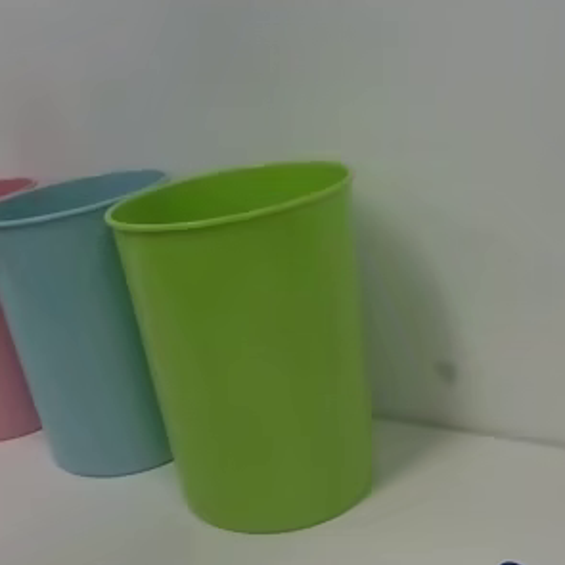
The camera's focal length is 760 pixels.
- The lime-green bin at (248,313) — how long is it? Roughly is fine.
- 26 cm
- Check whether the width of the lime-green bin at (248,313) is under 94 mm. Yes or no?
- no
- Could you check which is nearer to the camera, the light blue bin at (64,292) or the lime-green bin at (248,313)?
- the lime-green bin
